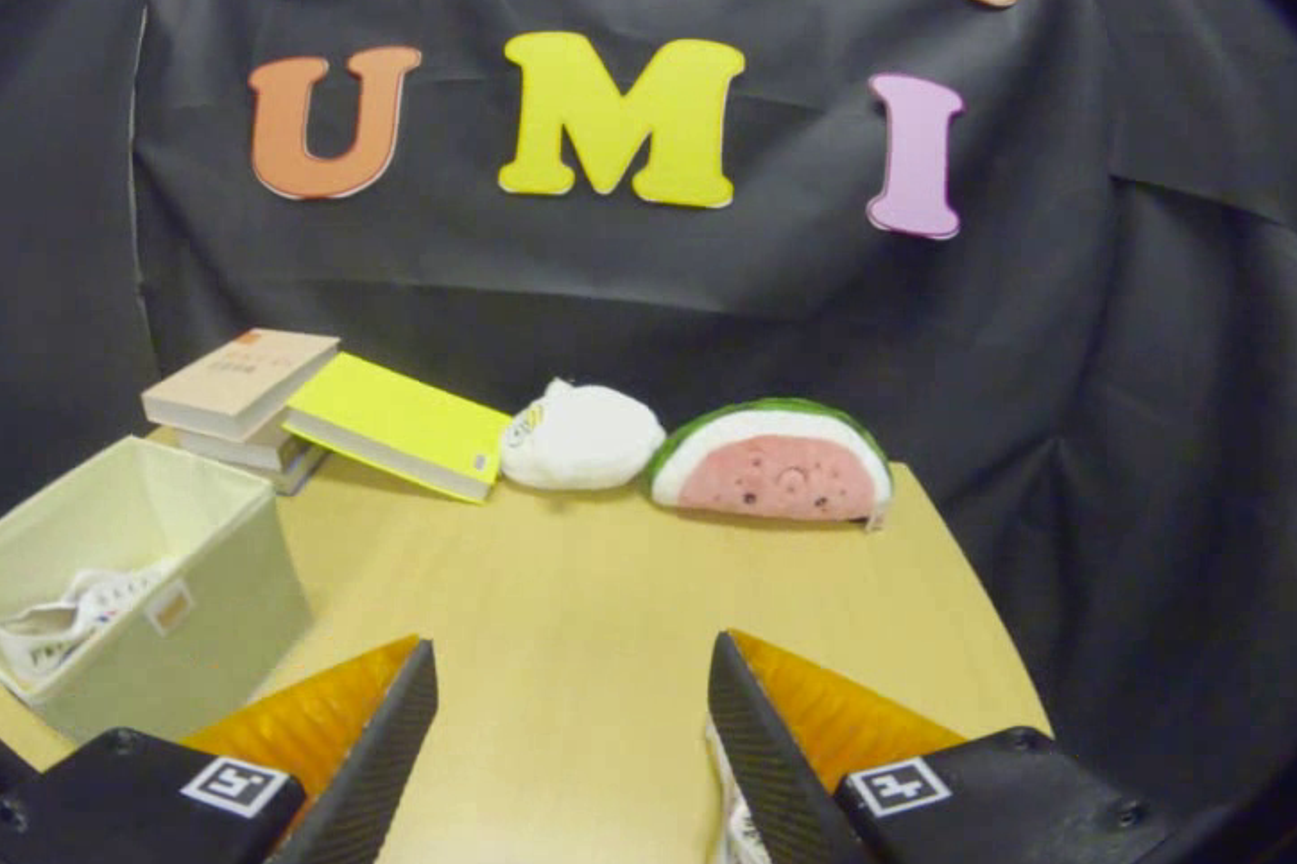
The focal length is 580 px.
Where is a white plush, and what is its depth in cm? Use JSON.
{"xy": [581, 436], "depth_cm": 67.4}
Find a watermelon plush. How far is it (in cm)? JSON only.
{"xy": [774, 463], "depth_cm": 63.7}
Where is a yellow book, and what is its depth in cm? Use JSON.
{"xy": [402, 423], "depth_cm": 68.8}
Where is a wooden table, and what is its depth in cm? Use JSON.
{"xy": [581, 648], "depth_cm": 46.4}
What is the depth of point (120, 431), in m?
0.931
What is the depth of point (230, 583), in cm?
35.3
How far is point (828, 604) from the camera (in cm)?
50.9
